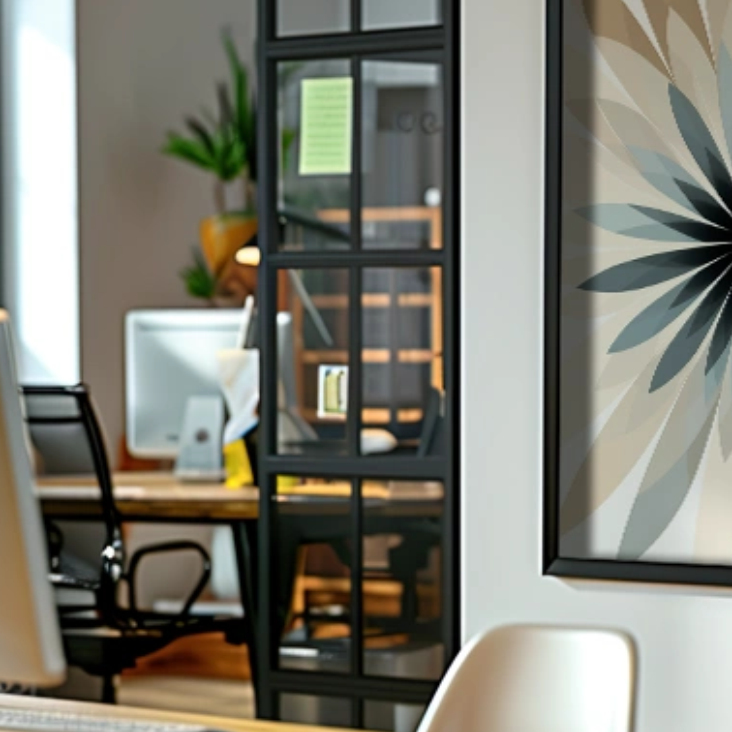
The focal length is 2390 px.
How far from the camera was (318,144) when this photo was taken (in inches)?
197

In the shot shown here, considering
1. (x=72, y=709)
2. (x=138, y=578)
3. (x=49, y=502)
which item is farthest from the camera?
(x=138, y=578)

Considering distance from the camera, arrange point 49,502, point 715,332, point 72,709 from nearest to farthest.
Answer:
1. point 72,709
2. point 715,332
3. point 49,502

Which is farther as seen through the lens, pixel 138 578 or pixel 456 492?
pixel 138 578

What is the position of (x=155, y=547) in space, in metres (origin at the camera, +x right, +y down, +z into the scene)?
(-0.61, 0.52, 6.91)

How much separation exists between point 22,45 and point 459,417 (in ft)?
17.9

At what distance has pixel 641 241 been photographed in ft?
14.6

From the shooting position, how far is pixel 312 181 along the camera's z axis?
5029 millimetres

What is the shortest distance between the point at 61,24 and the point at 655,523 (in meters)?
5.70

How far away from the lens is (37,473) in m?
7.18

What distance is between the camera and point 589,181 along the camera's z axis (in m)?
4.53

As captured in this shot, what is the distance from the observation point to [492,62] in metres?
4.66

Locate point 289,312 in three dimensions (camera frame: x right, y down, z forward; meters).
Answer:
(-0.16, -0.11, 5.06)

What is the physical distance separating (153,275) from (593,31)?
540 centimetres

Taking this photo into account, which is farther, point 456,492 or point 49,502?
point 49,502

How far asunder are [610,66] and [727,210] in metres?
0.37

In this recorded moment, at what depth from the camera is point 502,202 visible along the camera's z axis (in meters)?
4.64

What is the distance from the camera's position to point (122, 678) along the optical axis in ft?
29.6

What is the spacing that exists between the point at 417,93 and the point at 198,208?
16.9 feet

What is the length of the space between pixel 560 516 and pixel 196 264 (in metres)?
5.41

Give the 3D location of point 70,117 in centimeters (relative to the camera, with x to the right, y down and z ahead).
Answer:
(-117, -99, 956)

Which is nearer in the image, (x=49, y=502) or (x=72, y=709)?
(x=72, y=709)

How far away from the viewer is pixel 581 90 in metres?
4.52
